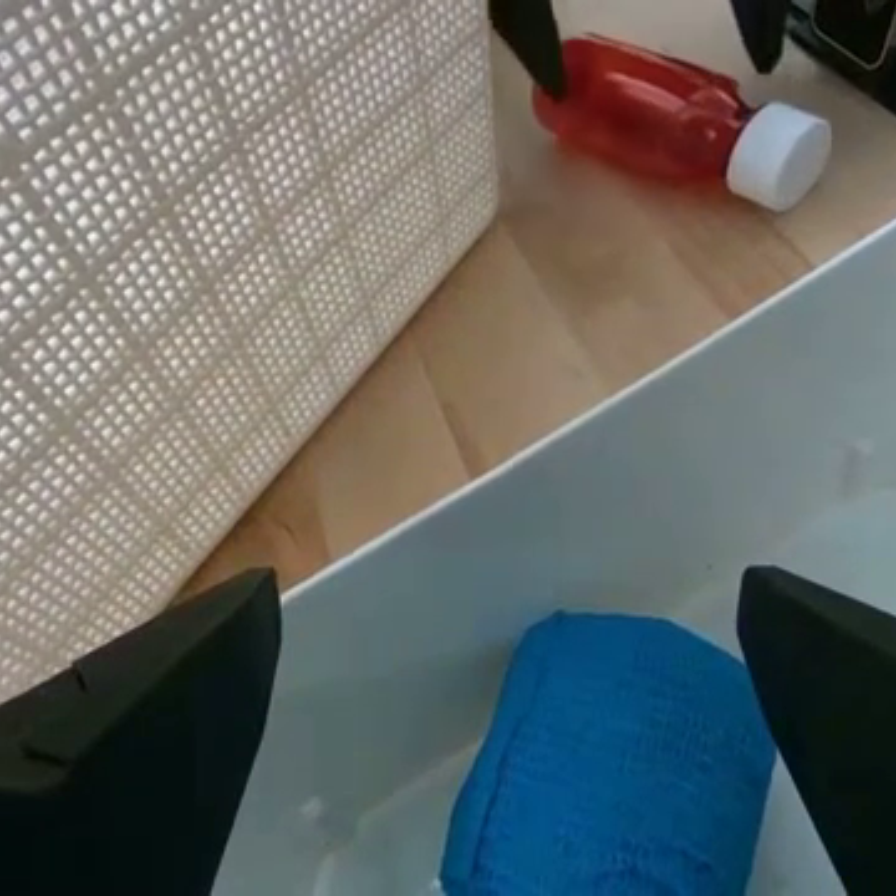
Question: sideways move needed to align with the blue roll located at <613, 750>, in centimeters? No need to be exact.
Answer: right: 2 centimeters

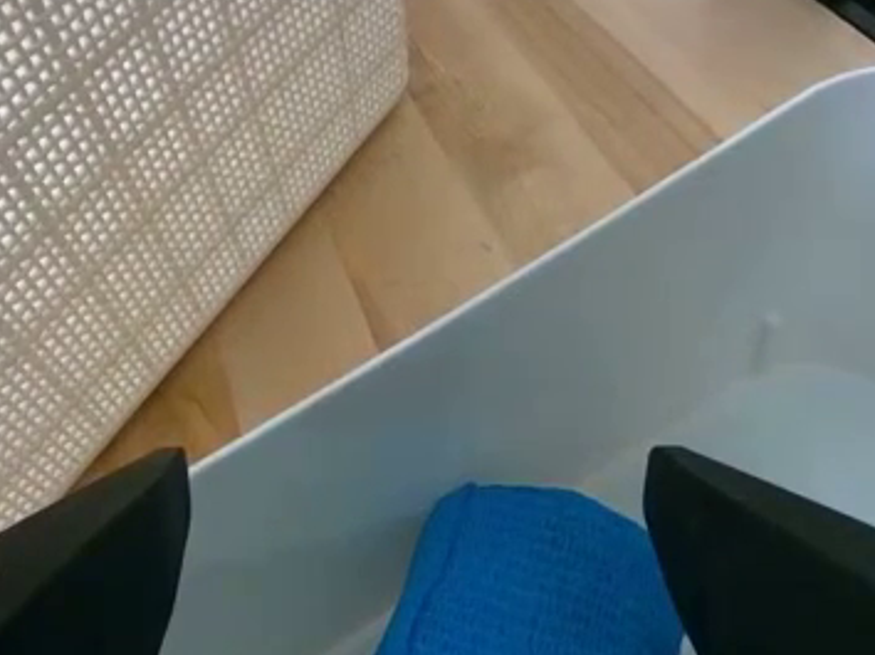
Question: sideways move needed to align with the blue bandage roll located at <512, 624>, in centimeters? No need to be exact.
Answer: right: 2 centimeters

